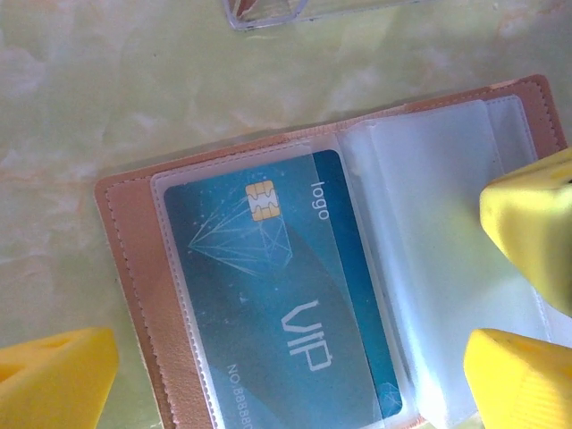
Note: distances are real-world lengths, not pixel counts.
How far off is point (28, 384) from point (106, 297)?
0.04 metres

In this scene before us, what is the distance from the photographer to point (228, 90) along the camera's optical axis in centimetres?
11.4

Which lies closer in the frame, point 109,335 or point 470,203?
point 109,335

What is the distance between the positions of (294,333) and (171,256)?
4.3 centimetres

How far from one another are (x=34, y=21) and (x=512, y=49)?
16.5cm

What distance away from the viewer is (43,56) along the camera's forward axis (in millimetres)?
106

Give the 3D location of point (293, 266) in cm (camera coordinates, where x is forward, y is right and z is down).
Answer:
(10.6, 0.2, 1.6)

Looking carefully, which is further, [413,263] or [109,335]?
[413,263]

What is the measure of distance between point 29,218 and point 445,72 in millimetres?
146

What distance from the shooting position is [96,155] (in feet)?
0.35

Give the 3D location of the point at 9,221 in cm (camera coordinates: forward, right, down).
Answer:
(10.2, -8.1, 0.2)

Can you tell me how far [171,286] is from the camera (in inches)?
4.01

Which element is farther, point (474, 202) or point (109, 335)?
point (474, 202)

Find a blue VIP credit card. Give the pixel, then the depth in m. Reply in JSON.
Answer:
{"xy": [277, 304], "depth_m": 0.105}

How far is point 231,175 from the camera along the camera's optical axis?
104 mm

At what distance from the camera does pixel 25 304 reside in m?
0.10

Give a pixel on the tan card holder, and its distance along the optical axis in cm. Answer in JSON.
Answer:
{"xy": [133, 268], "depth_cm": 10.2}

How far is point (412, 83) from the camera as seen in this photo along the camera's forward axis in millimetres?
125

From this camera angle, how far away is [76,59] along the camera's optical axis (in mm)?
107
